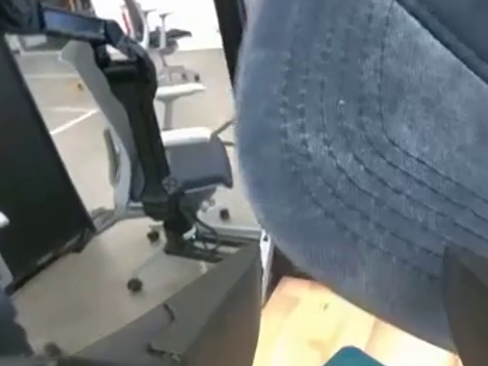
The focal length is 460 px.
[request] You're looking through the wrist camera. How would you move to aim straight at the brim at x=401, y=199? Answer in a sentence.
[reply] To line the gripper up with the brim at x=401, y=199, it should move 1.2 cm to the right and 1.2 cm up.
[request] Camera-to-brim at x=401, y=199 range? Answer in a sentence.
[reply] Along the camera's viewing axis, the brim at x=401, y=199 is 11.6 cm out.
